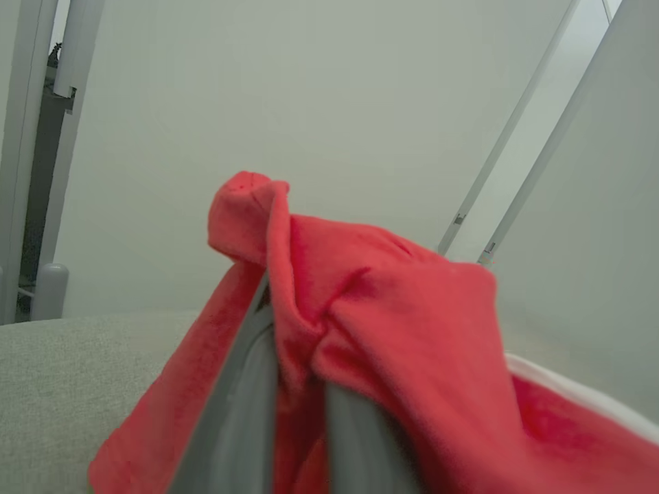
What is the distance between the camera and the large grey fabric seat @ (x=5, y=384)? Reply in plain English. The z-distance from the camera to the large grey fabric seat @ (x=5, y=384) is 190 millimeters.
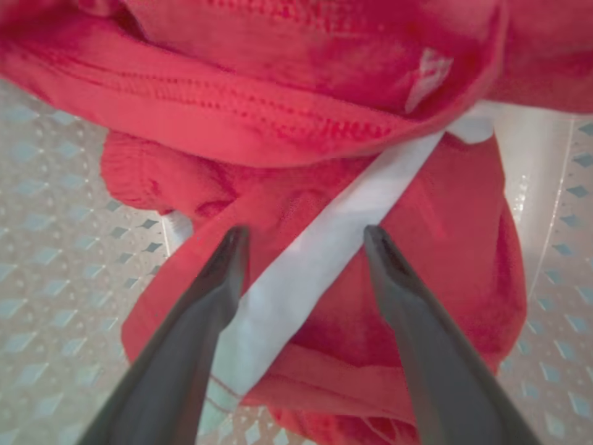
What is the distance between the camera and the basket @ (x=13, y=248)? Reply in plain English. The z-distance from the camera to the basket @ (x=13, y=248) is 114 millimeters.
